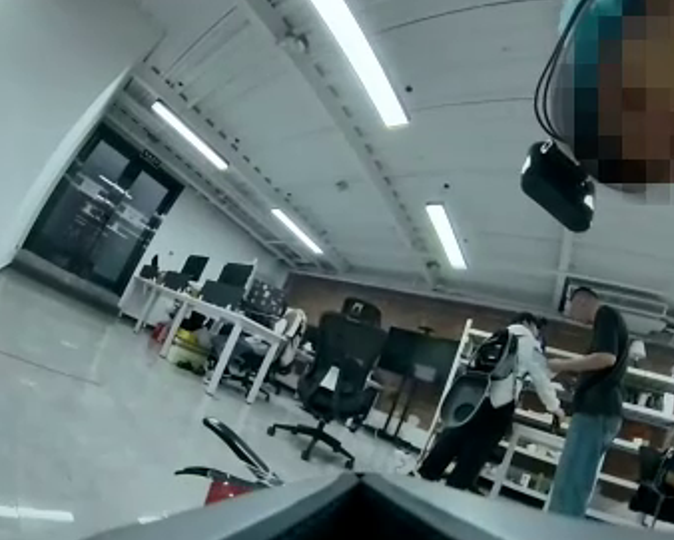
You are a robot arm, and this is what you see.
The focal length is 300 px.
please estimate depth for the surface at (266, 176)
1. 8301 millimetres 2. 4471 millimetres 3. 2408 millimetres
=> 2
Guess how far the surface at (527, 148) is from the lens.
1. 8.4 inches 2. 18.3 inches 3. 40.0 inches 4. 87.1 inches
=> 4
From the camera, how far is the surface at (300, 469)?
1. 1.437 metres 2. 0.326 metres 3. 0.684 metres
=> 1
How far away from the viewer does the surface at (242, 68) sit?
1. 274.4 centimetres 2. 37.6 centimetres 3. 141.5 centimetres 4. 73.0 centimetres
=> 1
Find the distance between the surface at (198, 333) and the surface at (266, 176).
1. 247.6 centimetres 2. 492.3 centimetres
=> 1
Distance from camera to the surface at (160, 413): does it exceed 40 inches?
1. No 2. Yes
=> 2
